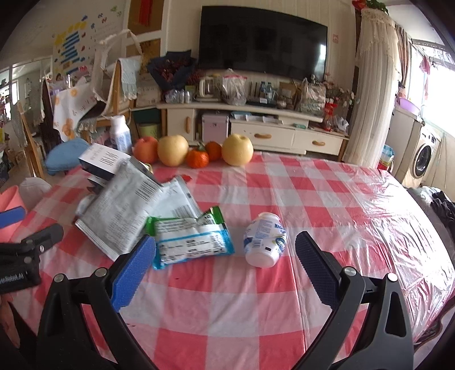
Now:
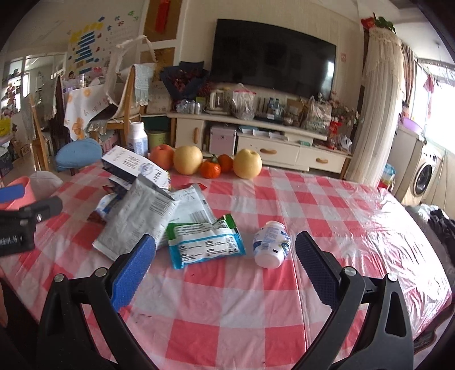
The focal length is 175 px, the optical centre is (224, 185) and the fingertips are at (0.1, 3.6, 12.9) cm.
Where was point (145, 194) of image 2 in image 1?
[122, 192]
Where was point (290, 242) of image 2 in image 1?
[286, 236]
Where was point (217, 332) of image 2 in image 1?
[205, 342]
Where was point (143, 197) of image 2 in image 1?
[121, 196]
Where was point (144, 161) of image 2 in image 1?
[122, 156]
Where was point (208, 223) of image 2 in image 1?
[192, 218]
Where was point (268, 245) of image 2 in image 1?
[260, 242]
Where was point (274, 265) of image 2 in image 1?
[268, 264]
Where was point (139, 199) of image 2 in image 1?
[116, 197]
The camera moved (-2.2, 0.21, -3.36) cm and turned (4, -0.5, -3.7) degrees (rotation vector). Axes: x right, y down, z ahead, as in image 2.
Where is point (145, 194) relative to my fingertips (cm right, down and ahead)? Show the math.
Match in image 1: (122, 192)
Lens distortion: too large to triangulate
Estimated depth ≈ 26.0 cm
Right of the camera ≈ -12.8 cm
Down from the camera ≈ 1.4 cm
From the fingertips = (right, down, depth) - fingertips = (-12.8, 1.4, 26.0) - (0.1, 3.6, 12.9) = (-12.9, -2.2, 13.1) cm
Between the fingers? no
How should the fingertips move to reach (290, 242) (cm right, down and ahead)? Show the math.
Match in image 1: (286, 236)
Lens distortion: too large to triangulate
Estimated depth ≈ 26.4 cm
Right of the camera ≈ 10.9 cm
Down from the camera ≈ 9.4 cm
From the fingertips = (right, down, depth) - fingertips = (10.9, 9.4, 26.4) - (0.1, 3.6, 12.9) = (10.8, 5.8, 13.5) cm
Between the fingers? no
